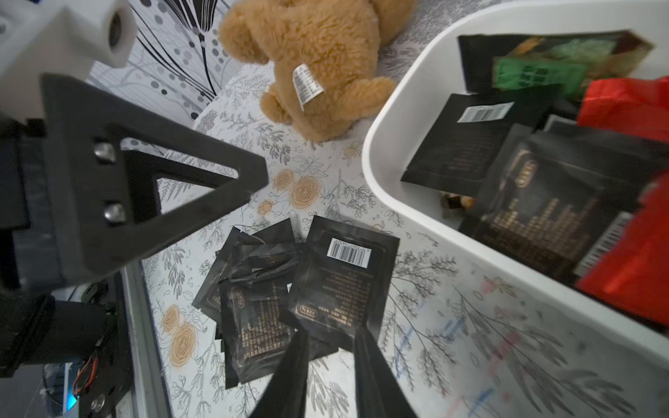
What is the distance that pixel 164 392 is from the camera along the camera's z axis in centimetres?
23.8

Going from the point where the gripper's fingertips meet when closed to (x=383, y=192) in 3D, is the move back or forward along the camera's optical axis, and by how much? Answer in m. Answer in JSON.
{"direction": "forward", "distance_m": 0.050}

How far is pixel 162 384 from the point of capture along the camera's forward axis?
0.797 feet

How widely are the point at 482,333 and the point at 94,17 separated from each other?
0.866 ft

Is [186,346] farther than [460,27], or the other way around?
[186,346]

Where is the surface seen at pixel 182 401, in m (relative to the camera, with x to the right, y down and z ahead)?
(-0.143, 0.173, 0.225)

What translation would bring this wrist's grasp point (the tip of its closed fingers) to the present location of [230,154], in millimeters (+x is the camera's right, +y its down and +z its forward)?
(-50, -76, 21)

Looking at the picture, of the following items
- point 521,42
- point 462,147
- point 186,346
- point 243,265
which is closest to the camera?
point 521,42

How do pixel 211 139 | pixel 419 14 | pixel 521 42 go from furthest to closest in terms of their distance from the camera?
1. pixel 419 14
2. pixel 521 42
3. pixel 211 139

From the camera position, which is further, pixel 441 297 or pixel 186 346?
pixel 186 346

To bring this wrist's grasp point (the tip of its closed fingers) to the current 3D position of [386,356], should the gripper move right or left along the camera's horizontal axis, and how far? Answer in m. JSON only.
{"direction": "right", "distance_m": 0.039}

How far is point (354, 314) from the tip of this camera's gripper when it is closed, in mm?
93

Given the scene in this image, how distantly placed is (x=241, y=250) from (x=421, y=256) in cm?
16.0

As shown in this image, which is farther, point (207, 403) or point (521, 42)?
point (207, 403)

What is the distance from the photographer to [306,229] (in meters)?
0.245

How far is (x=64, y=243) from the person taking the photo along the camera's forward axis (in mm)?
75

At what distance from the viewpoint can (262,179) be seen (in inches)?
4.93

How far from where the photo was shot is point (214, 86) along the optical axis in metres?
0.526

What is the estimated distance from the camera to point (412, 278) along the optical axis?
18.1cm

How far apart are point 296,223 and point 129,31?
18.0cm

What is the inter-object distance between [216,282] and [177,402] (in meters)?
0.116

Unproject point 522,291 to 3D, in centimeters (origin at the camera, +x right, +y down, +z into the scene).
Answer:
(12.2, 4.9, 14.9)

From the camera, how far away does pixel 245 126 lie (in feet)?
1.235

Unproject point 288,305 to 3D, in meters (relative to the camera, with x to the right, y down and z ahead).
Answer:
(-0.036, 0.075, 0.196)

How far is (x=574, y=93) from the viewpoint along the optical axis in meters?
0.149

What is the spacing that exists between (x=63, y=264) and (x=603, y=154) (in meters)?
0.228

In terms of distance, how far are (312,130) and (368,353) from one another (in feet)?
0.691
